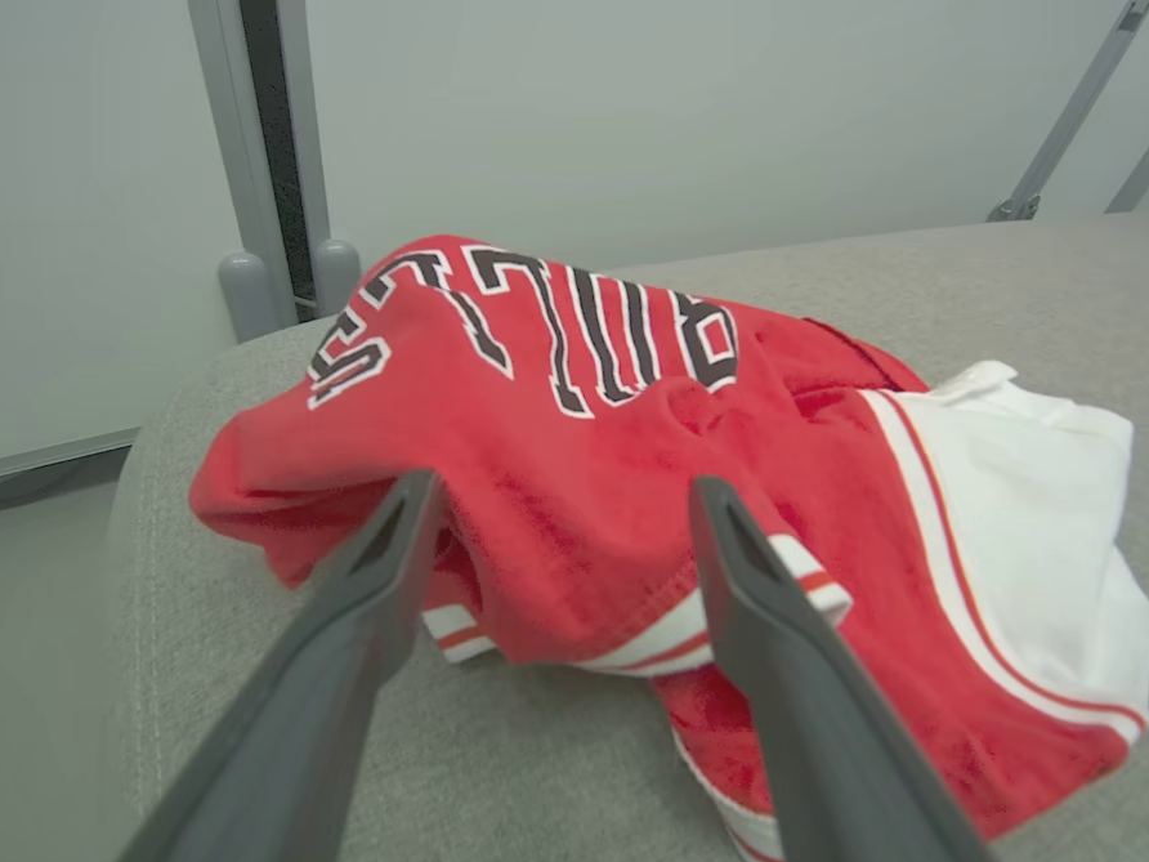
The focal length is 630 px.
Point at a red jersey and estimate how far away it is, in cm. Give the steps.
Pixel: (626, 427)
Edge pixels: (357, 288), (1125, 758)
Size in the image = sqrt((1125 - 357)**2 + (758 - 288)**2) = 900 px
Physical size ~ 22.3 cm
Depth = focal length * physical size / size in the image = 630 * 22.3 / 900 = 15.6 cm
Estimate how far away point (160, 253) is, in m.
0.499
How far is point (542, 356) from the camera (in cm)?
16.1
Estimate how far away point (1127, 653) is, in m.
0.168
